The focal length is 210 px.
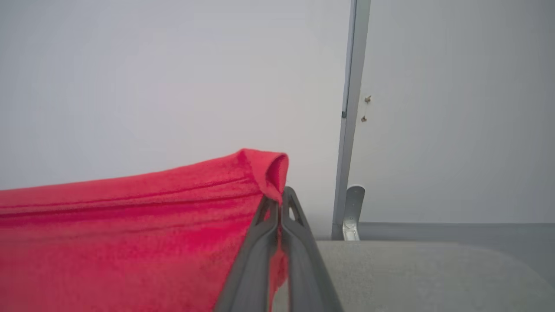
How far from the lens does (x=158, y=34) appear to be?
0.330m

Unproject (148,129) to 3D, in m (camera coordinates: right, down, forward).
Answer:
(-0.238, -0.047, 0.391)

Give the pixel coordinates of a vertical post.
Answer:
[351, 108]

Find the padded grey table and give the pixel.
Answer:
[412,269]

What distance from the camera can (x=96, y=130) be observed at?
402mm

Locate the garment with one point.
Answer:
[130,238]

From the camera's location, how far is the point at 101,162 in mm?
429

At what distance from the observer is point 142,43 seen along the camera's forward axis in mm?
335

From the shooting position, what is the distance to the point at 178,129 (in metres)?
0.386

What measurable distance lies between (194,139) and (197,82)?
0.099 metres

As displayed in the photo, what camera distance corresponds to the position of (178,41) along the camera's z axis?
33.4cm

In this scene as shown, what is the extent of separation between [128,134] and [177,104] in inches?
4.58

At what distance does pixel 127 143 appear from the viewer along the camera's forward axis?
40.1cm

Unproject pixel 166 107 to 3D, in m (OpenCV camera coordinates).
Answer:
(-0.195, -0.085, 0.376)

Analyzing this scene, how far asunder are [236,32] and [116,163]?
13.61 inches

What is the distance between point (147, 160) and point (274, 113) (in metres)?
0.265

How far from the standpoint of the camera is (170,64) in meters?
0.347
